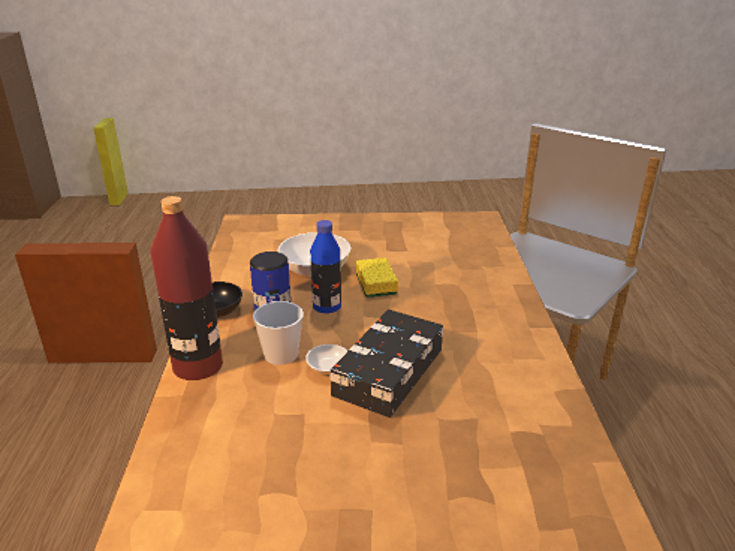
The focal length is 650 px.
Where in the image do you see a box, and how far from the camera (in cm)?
[386, 363], 104.8 cm

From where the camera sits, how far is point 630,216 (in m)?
2.102

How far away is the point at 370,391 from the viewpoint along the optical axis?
3.316 feet

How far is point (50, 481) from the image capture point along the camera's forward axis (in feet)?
6.312

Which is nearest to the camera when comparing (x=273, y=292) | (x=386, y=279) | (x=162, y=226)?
(x=162, y=226)

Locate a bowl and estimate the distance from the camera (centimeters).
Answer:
(325, 357), 114.4 centimeters

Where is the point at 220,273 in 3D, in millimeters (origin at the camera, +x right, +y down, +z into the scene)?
(-321, -5, 1415)

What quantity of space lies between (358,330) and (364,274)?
0.157 meters

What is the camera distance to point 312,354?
1133mm

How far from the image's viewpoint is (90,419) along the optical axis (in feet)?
7.094

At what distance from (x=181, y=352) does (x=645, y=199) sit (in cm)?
155.1

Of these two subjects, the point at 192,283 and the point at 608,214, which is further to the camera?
the point at 608,214

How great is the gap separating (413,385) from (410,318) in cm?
13.4

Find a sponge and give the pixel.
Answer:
(376,277)

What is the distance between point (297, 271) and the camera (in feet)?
4.478

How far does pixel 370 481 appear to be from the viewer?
904 mm

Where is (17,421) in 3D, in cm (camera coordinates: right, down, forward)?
(-119.1, 49.6, 215.1)

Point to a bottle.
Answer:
(325, 270)

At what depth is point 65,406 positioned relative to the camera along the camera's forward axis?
2.220m

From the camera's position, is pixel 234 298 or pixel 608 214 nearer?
pixel 234 298

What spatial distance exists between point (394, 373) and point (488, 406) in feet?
0.526
